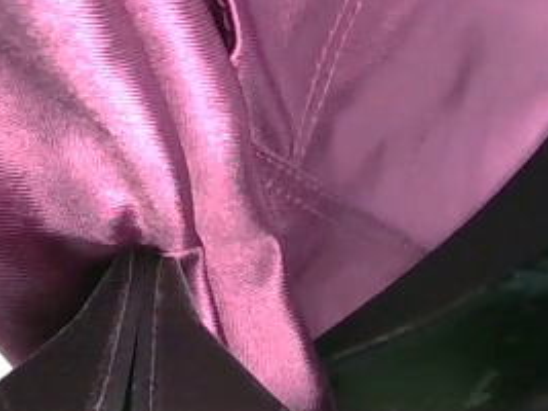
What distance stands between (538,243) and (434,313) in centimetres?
2.6

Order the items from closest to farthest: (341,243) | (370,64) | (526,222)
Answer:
(526,222)
(370,64)
(341,243)

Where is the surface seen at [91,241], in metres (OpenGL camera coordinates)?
(-0.030, -0.006, -0.132)

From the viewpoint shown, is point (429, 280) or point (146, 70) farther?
point (429, 280)

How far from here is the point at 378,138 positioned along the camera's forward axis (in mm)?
192

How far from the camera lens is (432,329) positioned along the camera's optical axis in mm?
167

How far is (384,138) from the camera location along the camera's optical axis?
0.193m

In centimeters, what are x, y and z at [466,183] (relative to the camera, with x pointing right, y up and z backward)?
(5.2, 0.6, -22.9)

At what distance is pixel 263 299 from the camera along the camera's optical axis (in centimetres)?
17.0

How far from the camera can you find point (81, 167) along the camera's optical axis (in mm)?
122

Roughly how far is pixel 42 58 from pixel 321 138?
0.262 feet

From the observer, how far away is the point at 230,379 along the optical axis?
8.8 centimetres

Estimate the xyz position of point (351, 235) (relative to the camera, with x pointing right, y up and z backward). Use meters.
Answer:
(0.019, -0.007, -0.201)

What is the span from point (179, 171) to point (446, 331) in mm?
67

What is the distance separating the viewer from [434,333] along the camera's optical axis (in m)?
0.167

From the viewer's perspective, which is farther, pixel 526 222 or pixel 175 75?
pixel 526 222

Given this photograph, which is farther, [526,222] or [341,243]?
[341,243]

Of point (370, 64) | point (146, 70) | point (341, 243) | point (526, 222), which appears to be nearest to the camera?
point (146, 70)

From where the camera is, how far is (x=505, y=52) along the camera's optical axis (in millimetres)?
209

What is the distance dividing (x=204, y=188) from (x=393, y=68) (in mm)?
62

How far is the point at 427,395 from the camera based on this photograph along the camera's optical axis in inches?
7.15

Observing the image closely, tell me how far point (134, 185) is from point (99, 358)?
42 mm

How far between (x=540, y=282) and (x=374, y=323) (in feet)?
0.115
